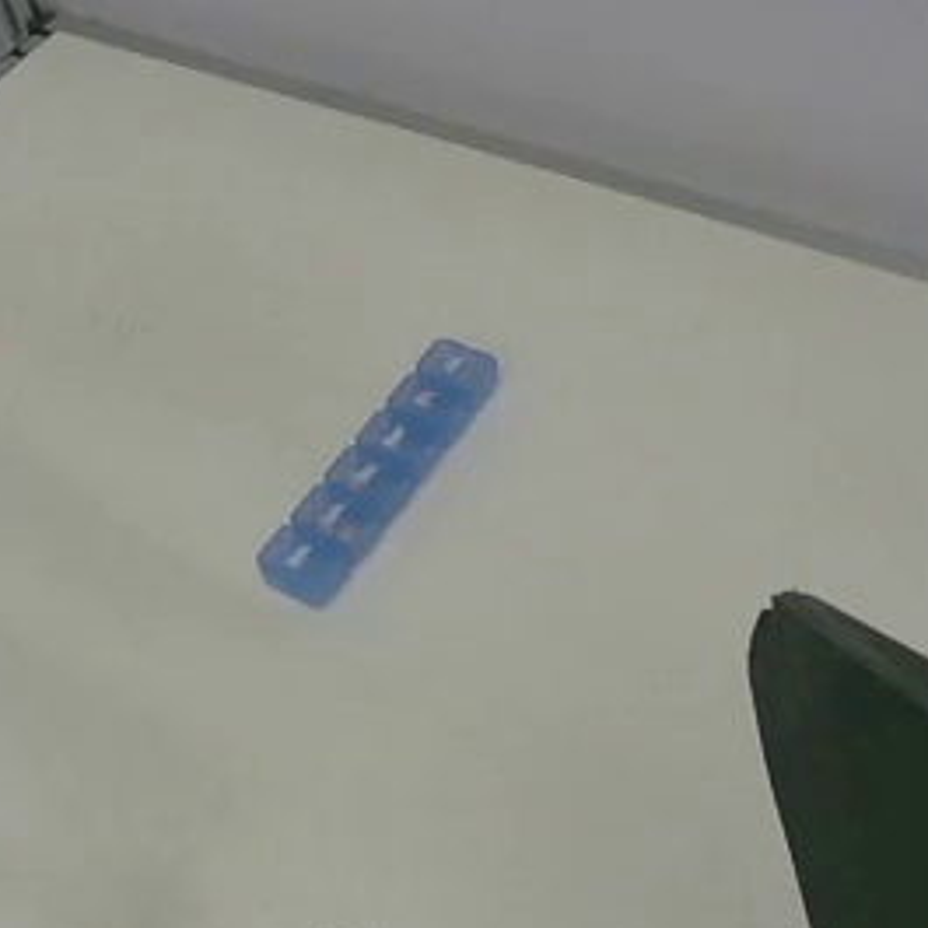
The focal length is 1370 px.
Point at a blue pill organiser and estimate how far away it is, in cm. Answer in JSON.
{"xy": [383, 478], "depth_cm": 69.5}
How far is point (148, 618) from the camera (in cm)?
68.1
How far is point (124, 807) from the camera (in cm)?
61.8
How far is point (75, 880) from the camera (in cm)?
59.8
